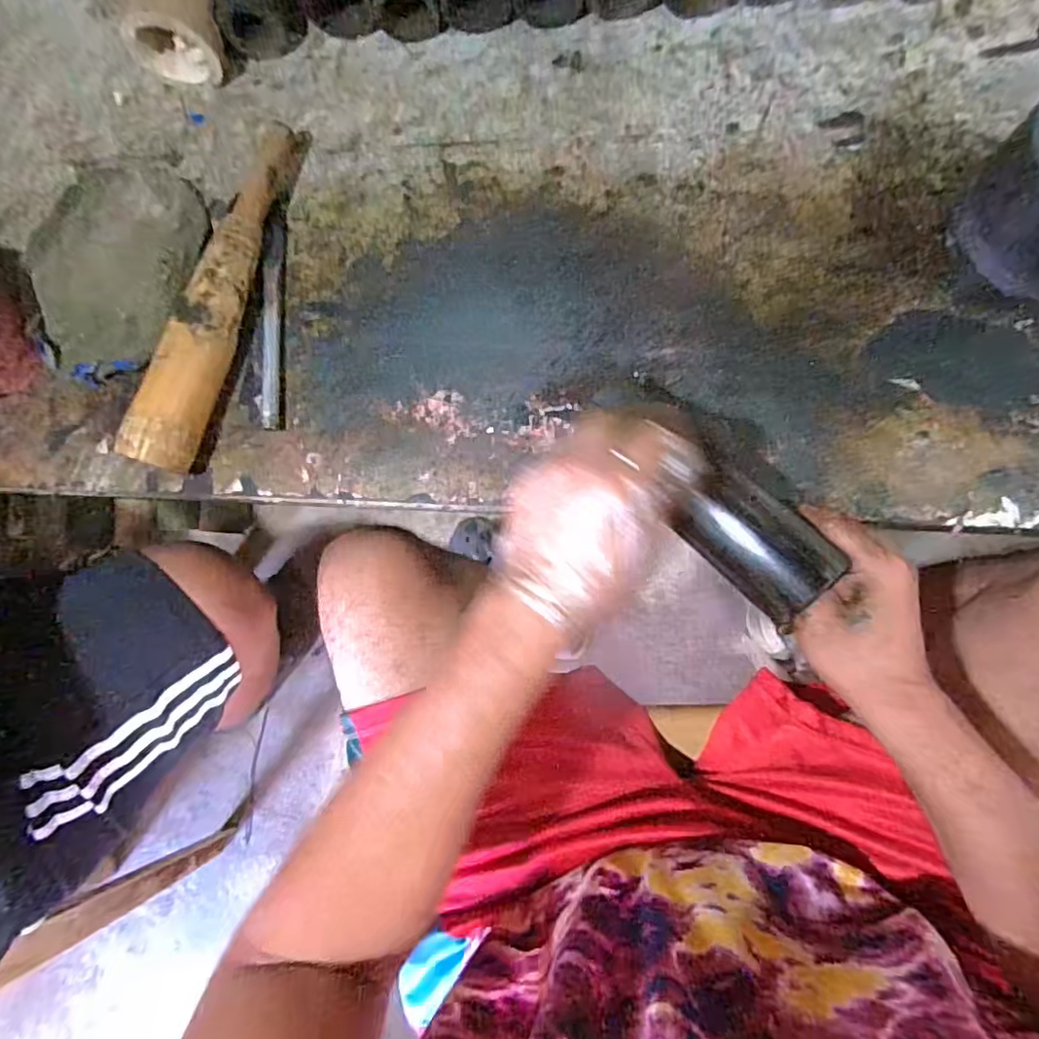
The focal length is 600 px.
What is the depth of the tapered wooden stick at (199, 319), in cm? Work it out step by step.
Edges: (291, 129), (149, 464)
True size ≈ 27.8 cm
Size in pixels = sqrt((291 - 149)^2 + (464 - 129)^2) = 364 px
Distance from the camera = focal length * true size / size in pixels = 600 * 27.8 / 364 = 45.8 cm
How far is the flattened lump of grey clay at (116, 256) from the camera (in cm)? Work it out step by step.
Edges: (102, 164), (102, 379)
True size ≈ 17.6 cm
Size in pixels = 379 - 164 = 215 px
Distance from the camera = focal length * true size / size in pixels = 600 * 17.6 / 215 = 49.1 cm
